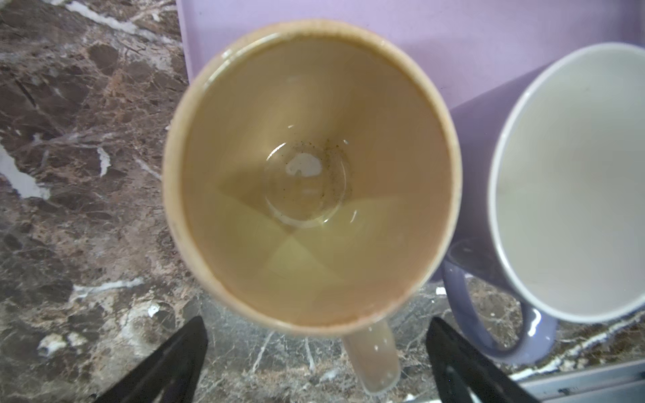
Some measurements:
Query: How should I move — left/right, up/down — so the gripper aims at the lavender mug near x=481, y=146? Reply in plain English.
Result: Relative to where the gripper currently aims, the lavender mug near x=481, y=146 lies 57 mm right and 69 mm up.
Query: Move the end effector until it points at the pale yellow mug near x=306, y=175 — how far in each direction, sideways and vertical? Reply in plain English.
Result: Before approaching the pale yellow mug near x=306, y=175, the arm must first move 3 mm left and 40 mm up.
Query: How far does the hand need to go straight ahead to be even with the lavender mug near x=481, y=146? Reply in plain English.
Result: Looking down the gripper's axis, the fingertips are behind the lavender mug near x=481, y=146 by 14 mm.
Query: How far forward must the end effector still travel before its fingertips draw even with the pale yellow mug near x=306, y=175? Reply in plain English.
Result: In the pointing direction, the distance still to close between the jaws and the pale yellow mug near x=306, y=175 is 67 mm.
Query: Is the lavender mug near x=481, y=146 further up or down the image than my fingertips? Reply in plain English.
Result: The lavender mug near x=481, y=146 is further up in the image.
